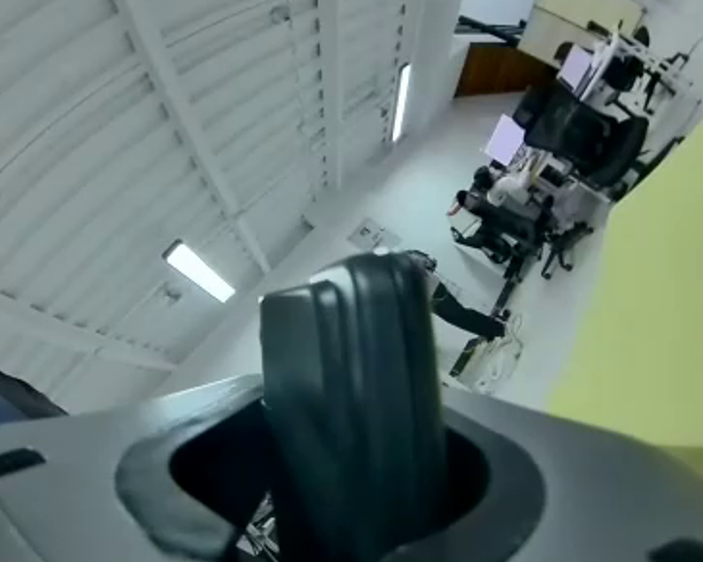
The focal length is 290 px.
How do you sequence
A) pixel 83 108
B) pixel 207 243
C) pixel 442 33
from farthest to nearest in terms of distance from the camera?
pixel 442 33, pixel 207 243, pixel 83 108

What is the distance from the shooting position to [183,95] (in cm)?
135.3

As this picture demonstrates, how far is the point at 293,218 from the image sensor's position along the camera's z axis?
13.097 feet

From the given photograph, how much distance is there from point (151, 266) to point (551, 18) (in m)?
6.90

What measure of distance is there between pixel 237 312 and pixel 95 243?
218.0cm

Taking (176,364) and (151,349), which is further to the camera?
(176,364)

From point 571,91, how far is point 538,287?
1.96 m

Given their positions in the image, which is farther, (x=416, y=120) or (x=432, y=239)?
(x=416, y=120)

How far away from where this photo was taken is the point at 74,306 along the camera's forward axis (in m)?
1.79

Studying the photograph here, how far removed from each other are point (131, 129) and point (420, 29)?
3799 millimetres

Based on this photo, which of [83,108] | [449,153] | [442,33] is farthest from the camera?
[449,153]

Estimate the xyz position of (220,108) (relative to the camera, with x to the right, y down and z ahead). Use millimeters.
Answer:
(-1002, -1304, 1850)

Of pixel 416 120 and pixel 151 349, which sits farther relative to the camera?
pixel 416 120

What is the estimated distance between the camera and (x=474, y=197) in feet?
8.47

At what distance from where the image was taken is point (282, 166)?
299.9 centimetres

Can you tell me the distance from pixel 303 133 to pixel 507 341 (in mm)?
3006

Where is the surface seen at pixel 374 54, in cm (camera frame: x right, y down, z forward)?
(31.8, -270.6, 287.6)

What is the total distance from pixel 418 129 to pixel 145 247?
15.369ft

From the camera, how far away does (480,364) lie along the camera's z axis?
302.2cm

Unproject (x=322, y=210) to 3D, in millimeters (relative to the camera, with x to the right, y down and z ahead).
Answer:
(-421, -1031, 4157)

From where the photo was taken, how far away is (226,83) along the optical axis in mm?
1732

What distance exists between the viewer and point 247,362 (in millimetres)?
3495

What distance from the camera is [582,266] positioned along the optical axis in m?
2.16
